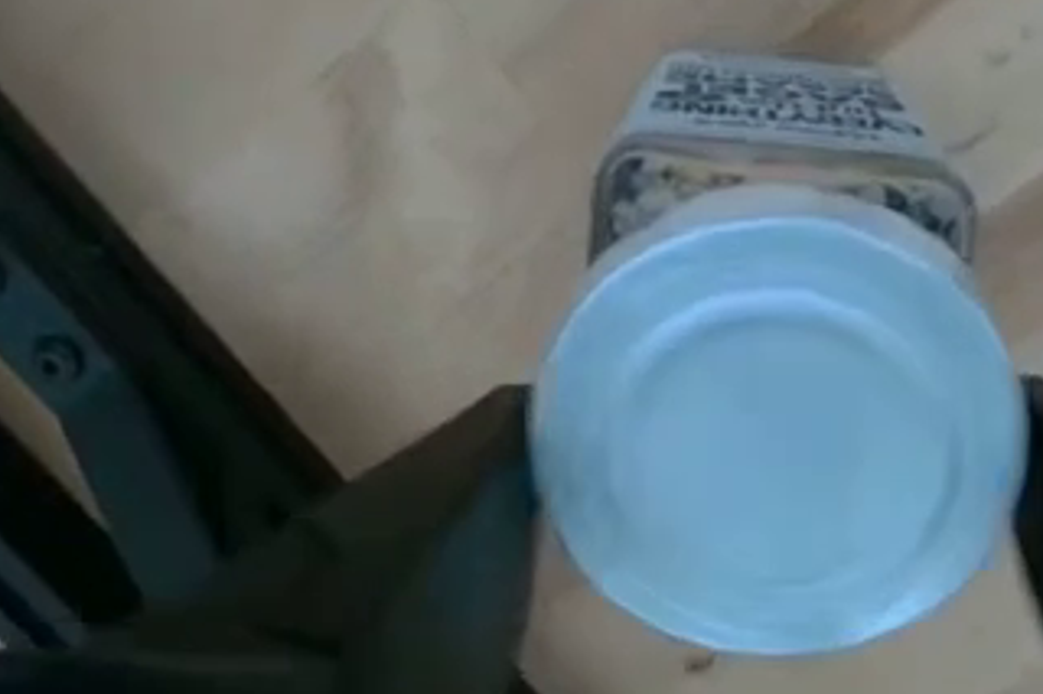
The breadth of the pale round lid at (774, 399) is about 4.4 cm.
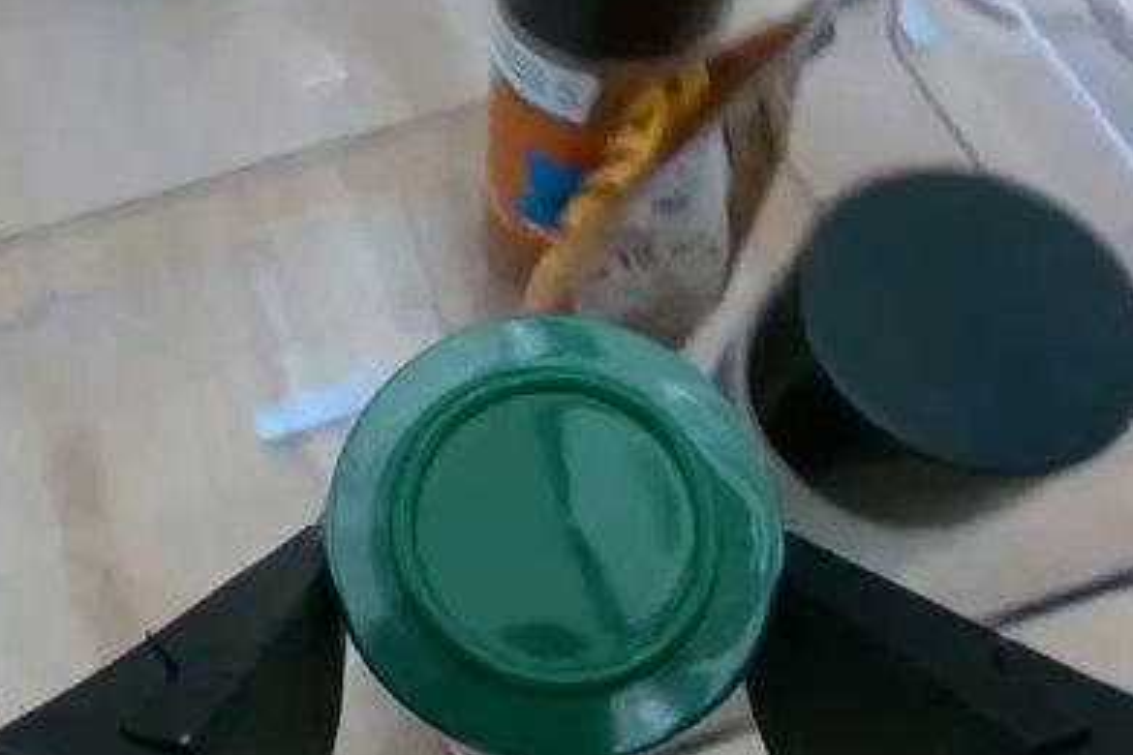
The breadth of the green-lidded jar at (553, 524) is about 3.9 cm.
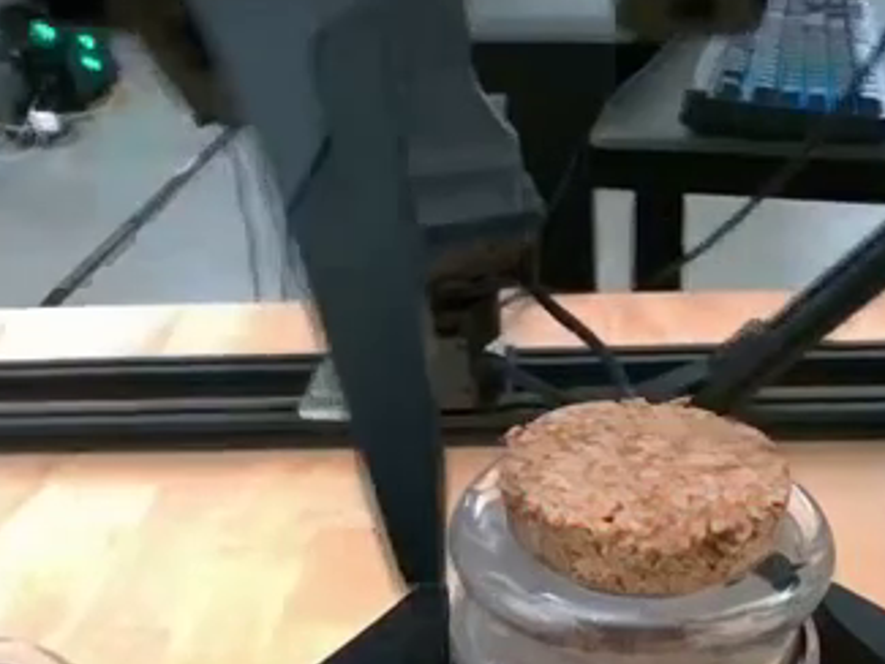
The breadth of the cork lid at (641, 483) is about 2.9 cm.
